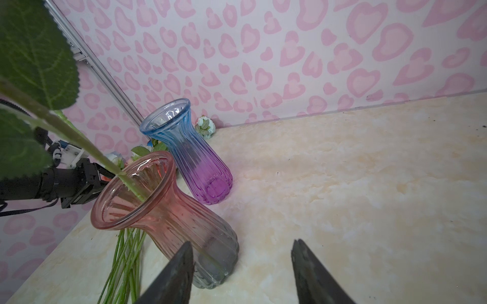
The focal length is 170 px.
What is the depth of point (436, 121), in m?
0.36
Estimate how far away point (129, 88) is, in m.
0.74
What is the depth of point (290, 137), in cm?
48.9
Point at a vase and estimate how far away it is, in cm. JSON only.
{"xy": [166, 126], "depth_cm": 27.9}
